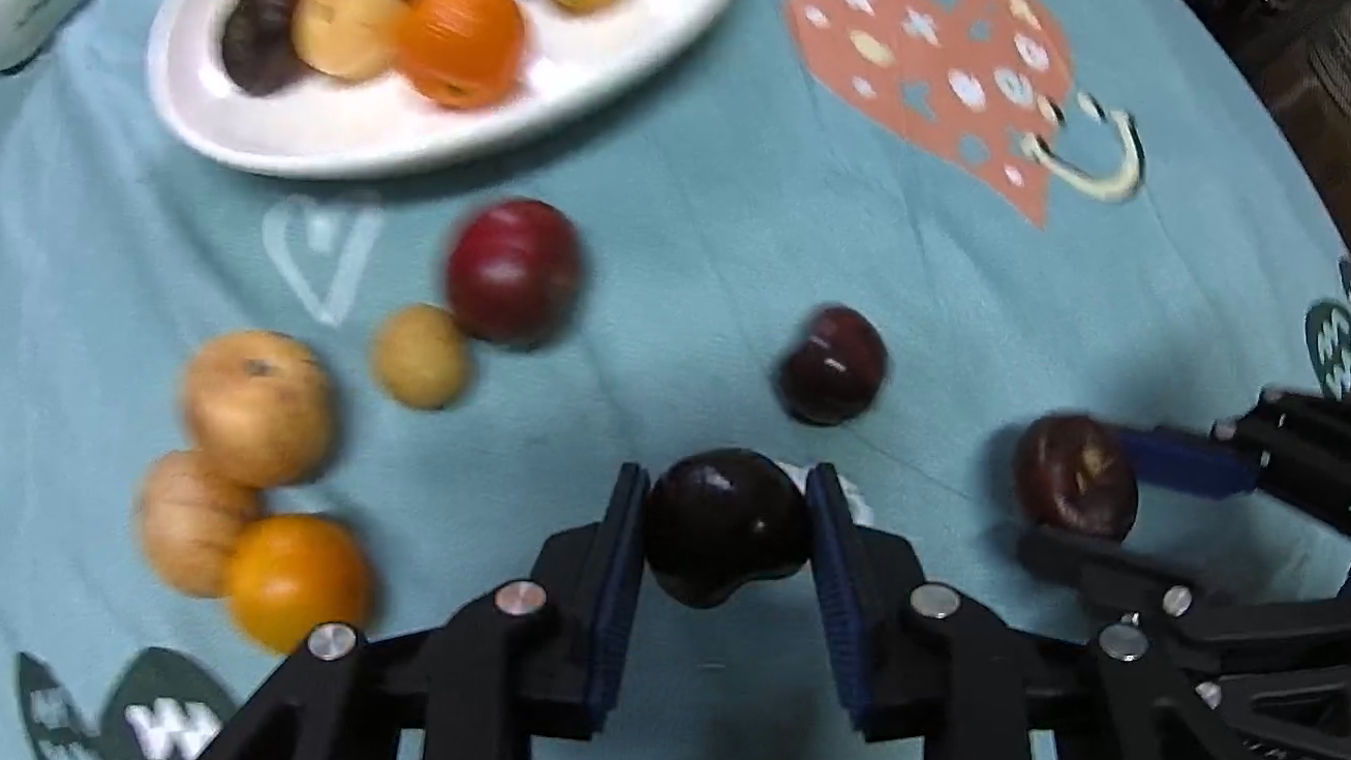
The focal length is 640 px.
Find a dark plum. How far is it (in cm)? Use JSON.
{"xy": [727, 519], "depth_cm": 11.1}
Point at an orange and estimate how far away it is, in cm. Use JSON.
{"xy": [294, 580], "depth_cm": 11.3}
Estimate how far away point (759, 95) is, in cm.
22.0
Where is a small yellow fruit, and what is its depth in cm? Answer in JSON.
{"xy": [418, 353], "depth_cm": 15.0}
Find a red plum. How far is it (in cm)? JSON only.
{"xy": [513, 272], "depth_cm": 15.1}
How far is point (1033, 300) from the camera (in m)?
0.209
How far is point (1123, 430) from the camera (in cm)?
16.3
